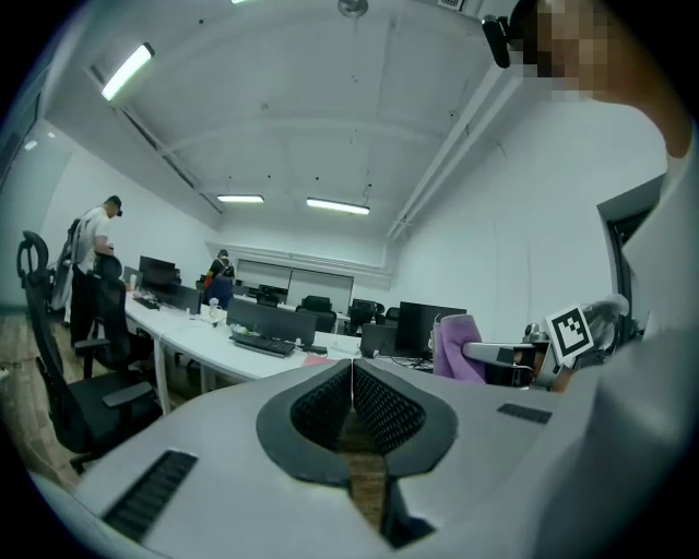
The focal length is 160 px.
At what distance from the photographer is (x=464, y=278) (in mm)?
1596

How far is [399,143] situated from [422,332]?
8.371 feet

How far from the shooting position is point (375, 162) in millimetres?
2428

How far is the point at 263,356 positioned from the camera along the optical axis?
87.7 cm

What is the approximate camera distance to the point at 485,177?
1.298 meters

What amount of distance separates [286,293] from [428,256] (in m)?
3.656

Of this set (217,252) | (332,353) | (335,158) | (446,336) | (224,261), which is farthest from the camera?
(217,252)

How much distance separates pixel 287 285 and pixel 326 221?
2.098 m

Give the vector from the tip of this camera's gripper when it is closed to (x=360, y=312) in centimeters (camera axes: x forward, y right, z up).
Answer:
(329.2, 19.4, -64.2)

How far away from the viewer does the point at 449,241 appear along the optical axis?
199.9cm

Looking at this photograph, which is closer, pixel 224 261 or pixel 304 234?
pixel 224 261

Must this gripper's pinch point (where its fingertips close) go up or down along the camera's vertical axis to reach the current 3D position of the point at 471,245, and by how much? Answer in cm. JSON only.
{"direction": "up", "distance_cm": 42.9}

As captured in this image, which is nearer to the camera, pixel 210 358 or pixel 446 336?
pixel 446 336

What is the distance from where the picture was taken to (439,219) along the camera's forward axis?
7.617ft

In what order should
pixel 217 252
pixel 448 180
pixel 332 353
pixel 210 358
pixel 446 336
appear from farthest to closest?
pixel 217 252 > pixel 448 180 > pixel 332 353 > pixel 210 358 > pixel 446 336

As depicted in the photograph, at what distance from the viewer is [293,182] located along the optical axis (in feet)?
10.410

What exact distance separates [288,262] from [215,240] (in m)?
2.587

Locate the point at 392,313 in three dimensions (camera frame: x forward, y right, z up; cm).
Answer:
(221.3, 57.0, -47.4)

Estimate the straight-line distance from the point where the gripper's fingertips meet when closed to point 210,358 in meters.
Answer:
0.975

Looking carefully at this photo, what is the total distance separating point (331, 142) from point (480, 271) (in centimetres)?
272.7

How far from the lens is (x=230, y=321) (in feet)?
4.009

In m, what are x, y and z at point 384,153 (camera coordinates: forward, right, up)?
(2.217, 0.533, 2.008)

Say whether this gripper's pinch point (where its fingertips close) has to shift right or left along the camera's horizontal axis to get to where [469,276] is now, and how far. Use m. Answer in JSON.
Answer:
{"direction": "right", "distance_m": 1.234}

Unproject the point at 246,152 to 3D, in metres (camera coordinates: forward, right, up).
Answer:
(2.320, -1.964, 2.390)

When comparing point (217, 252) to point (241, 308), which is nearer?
point (241, 308)

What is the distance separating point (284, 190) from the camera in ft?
10.981

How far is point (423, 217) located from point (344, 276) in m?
2.531
